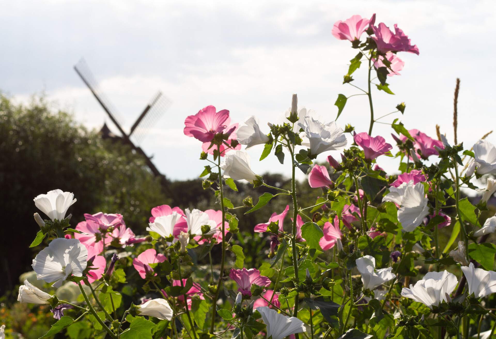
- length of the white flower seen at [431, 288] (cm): 6.6
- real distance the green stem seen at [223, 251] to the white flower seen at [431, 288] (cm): 28.8
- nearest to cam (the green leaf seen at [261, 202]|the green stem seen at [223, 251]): green leaf
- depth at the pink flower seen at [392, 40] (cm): 96.1
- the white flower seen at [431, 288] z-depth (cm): 72.3
